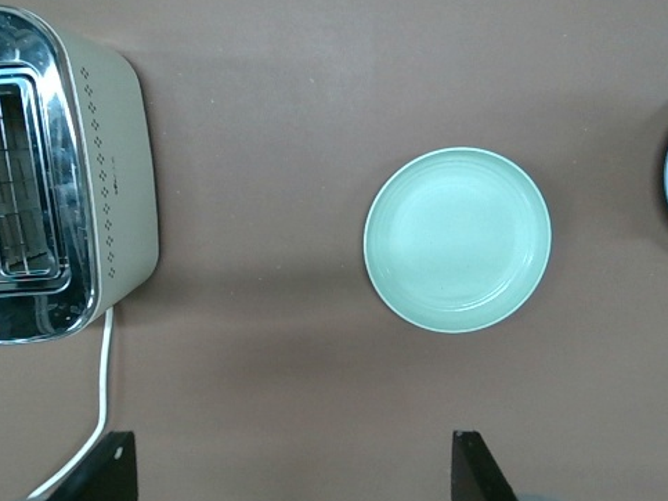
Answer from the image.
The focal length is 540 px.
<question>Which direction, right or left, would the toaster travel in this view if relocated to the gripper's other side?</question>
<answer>Right.</answer>
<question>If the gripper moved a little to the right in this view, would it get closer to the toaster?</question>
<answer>No.</answer>
